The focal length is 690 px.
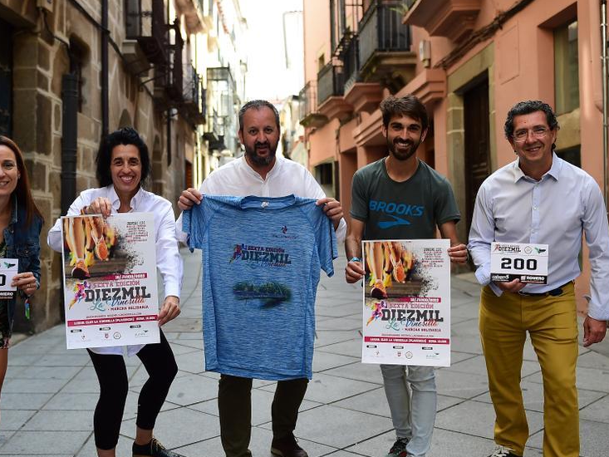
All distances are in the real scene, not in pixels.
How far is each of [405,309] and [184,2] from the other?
16.6m

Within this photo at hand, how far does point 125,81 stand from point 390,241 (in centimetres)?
883

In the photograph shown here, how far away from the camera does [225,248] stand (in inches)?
113

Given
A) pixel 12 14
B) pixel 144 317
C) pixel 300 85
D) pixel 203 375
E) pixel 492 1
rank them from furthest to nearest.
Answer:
pixel 300 85 > pixel 492 1 > pixel 12 14 > pixel 203 375 > pixel 144 317

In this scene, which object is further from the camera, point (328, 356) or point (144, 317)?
point (328, 356)

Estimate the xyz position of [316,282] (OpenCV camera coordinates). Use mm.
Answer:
(49, 230, 2975)

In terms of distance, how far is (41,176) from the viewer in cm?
711

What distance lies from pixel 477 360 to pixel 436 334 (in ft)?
9.47

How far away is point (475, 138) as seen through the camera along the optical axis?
36.6ft

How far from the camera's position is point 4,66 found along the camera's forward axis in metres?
6.66

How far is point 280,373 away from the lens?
2.84m

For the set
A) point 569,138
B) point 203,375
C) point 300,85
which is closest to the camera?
point 203,375

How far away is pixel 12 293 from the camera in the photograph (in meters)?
2.71

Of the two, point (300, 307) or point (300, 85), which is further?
point (300, 85)

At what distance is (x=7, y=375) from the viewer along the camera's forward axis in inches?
203

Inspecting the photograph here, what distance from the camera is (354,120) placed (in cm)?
1970

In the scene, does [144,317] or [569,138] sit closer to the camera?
[144,317]

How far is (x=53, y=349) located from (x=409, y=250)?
4.25 meters

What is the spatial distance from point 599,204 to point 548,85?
19.0ft

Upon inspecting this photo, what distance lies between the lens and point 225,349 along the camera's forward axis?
2864 millimetres

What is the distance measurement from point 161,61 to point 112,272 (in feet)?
32.0

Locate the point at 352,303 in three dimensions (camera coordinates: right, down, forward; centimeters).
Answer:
(63, 98, 908)

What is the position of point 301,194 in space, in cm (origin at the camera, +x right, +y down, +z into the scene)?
(-2, -15, 304)
